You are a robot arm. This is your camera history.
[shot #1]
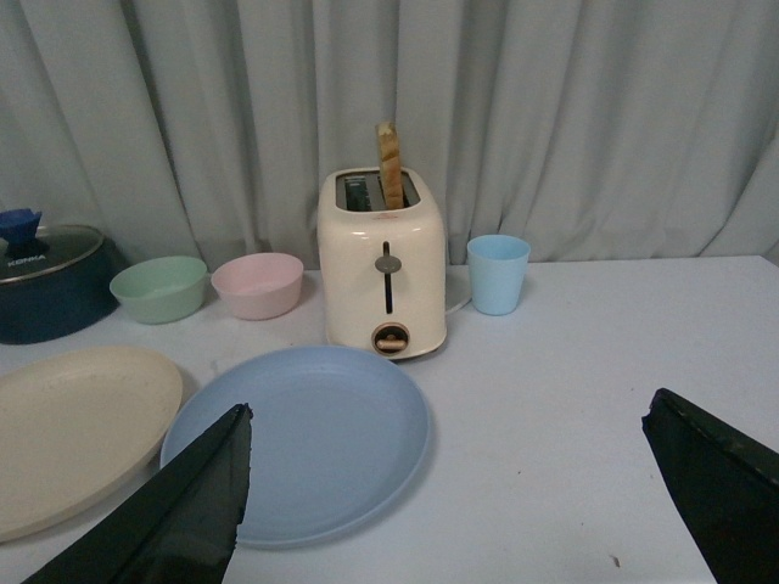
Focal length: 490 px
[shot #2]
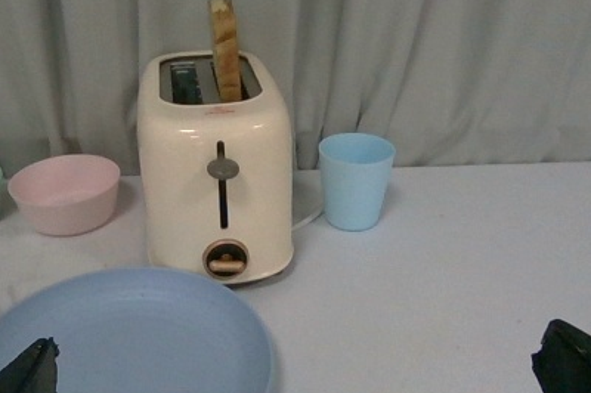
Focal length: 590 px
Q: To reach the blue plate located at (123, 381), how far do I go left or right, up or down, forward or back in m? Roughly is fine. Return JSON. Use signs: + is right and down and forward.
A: {"right_m": -0.08, "down_m": 0.26, "forward_m": 0.24}
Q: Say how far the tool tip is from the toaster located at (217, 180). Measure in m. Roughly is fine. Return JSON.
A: {"answer_m": 0.38}
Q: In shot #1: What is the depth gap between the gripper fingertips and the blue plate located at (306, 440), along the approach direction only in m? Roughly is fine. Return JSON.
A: {"answer_m": 0.24}
